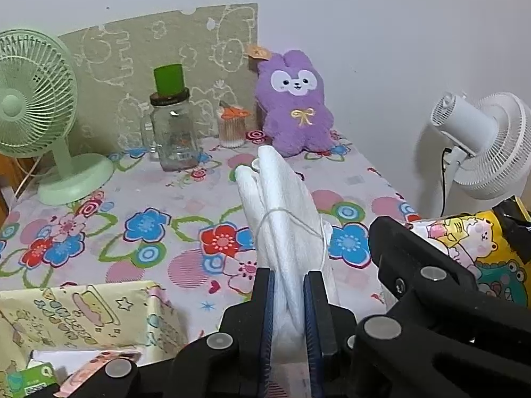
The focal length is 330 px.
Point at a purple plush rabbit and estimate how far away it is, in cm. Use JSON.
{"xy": [288, 89], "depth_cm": 59.8}
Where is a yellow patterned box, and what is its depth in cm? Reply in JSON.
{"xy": [58, 327], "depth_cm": 23.3}
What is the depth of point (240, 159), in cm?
61.0
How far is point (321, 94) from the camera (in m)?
0.629
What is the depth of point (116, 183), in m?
0.555
